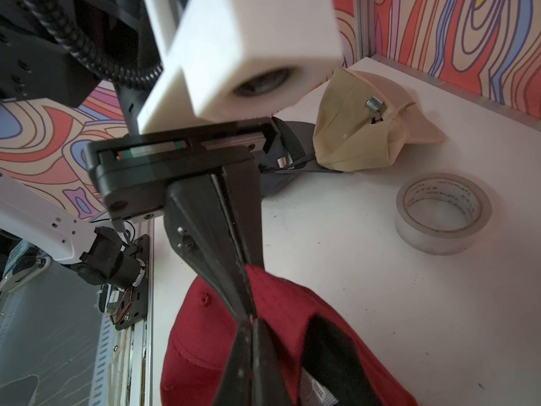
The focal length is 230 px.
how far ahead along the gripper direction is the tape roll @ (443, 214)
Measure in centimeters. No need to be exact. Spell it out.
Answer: twenty-three centimetres
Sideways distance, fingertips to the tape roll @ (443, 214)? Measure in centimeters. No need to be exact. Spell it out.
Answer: twenty-eight centimetres right
